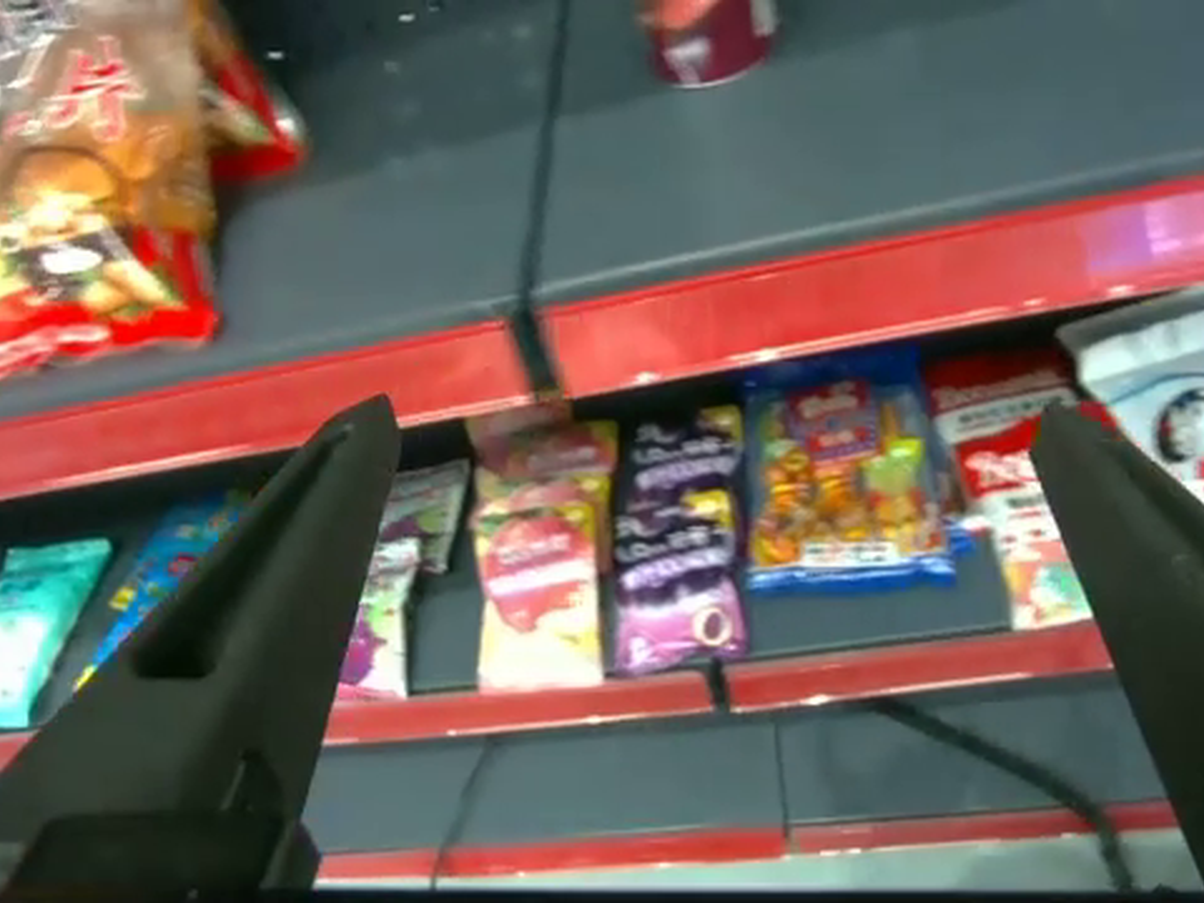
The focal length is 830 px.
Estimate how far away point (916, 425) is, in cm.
72.0
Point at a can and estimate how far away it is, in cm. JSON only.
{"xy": [713, 48], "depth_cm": 40.1}
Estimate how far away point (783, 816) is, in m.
0.976
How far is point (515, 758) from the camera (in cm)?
107.8
